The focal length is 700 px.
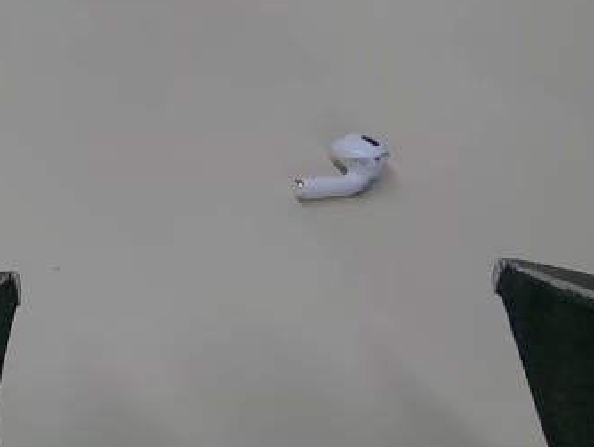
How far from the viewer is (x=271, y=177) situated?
21.8cm

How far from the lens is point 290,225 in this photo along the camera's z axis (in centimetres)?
20.9

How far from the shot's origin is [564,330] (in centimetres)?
9.0

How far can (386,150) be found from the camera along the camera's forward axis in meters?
0.218

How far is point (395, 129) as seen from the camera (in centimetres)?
23.4

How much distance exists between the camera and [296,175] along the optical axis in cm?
22.0
